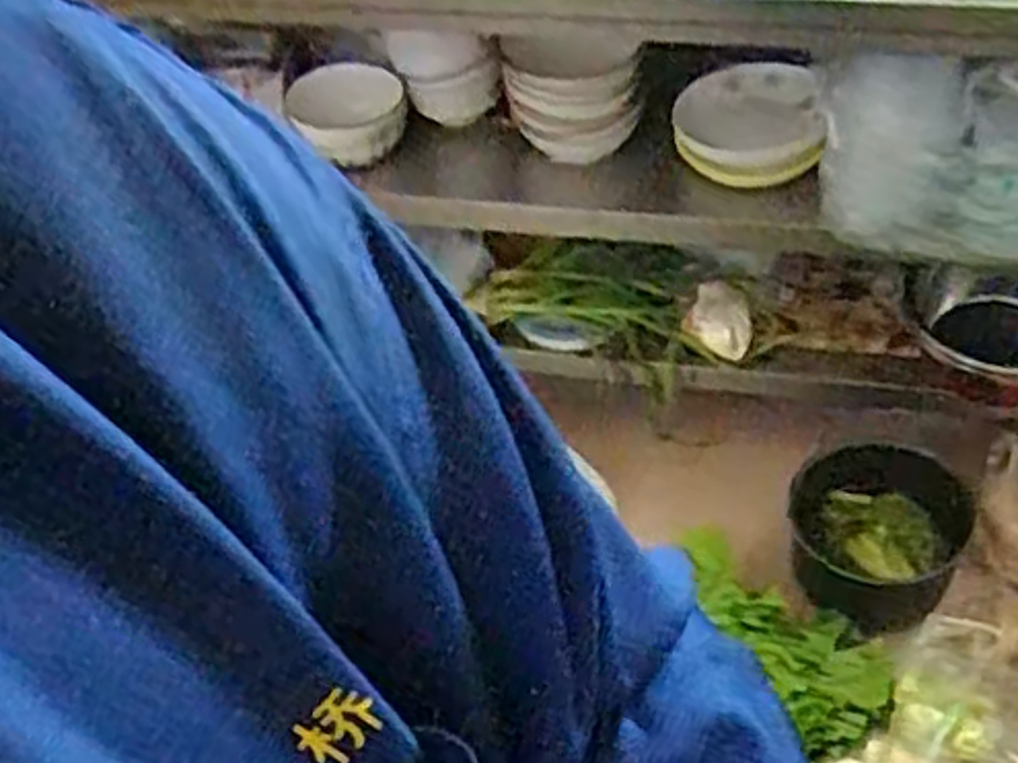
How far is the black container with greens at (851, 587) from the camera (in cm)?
159.4
